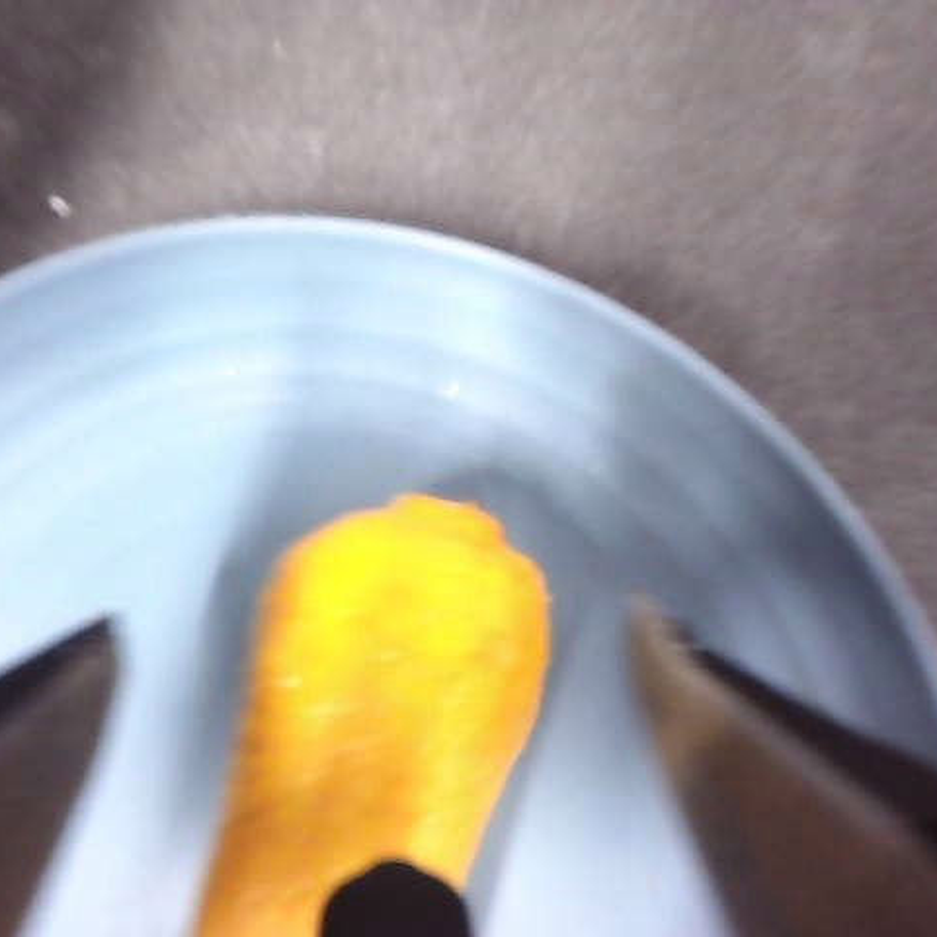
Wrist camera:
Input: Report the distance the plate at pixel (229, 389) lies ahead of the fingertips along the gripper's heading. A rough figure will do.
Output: about 1 in
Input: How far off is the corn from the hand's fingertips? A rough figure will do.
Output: about 1 in
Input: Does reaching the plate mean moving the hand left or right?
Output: left
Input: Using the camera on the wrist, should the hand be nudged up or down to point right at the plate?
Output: up
